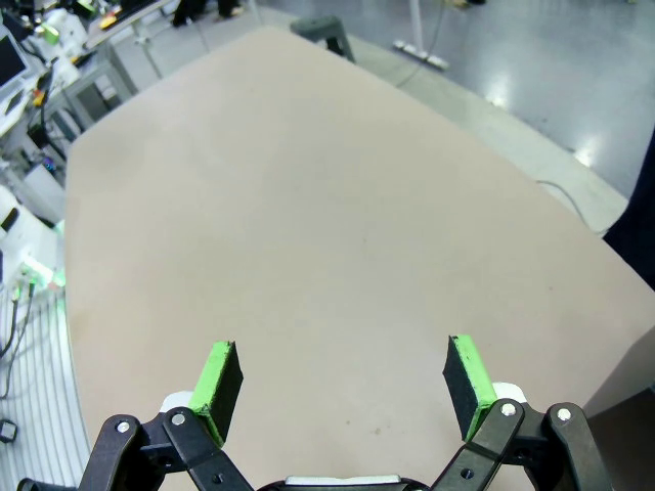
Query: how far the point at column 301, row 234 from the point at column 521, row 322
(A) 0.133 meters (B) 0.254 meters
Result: B
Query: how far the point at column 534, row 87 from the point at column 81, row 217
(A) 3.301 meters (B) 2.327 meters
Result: B
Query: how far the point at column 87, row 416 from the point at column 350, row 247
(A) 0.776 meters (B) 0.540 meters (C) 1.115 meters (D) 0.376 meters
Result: D
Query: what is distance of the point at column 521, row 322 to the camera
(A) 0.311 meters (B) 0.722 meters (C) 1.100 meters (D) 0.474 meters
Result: A
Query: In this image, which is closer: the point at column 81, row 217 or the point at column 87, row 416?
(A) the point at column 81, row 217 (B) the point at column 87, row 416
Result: B
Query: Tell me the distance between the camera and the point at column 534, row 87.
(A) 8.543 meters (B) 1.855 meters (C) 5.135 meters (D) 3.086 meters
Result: B
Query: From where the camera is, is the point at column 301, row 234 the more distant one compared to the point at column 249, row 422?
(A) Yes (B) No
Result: A
